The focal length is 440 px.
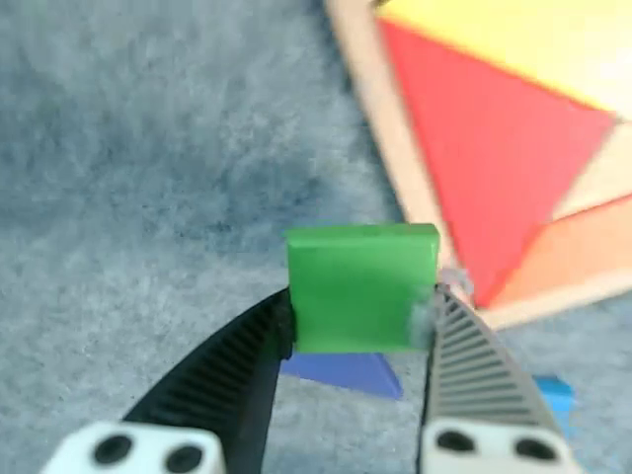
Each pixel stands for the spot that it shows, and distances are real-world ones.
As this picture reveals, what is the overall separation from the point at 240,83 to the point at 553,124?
0.282ft

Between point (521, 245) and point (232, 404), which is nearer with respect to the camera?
point (232, 404)

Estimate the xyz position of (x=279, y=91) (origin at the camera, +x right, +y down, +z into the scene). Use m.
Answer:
(-0.010, -0.041, 0.127)

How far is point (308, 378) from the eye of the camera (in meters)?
0.17

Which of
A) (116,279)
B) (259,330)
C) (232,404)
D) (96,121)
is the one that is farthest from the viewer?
(116,279)

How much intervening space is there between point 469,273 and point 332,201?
4.9cm

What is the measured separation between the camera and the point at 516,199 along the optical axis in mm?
130

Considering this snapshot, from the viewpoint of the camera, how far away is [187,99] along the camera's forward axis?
129mm

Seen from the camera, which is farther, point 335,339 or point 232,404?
point 335,339

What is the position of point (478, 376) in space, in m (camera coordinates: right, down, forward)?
(0.032, 0.028, 0.089)

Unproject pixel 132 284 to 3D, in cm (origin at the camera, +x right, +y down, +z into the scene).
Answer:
(-6.6, 1.7, 16.2)

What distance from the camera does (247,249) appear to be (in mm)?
153

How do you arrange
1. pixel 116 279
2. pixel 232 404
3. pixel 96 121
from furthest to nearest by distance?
pixel 116 279, pixel 96 121, pixel 232 404

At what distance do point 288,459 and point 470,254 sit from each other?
5.13 inches

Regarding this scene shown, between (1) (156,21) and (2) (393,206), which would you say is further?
(2) (393,206)

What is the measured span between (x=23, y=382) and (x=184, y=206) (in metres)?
0.12

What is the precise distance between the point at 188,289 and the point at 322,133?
0.247 feet

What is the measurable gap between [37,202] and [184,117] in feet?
0.20

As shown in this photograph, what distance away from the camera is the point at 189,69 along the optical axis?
0.12 meters

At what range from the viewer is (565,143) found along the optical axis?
121mm

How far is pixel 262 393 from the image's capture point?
0.326ft

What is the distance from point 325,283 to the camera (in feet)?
0.38

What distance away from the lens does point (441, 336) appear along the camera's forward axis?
0.335 feet
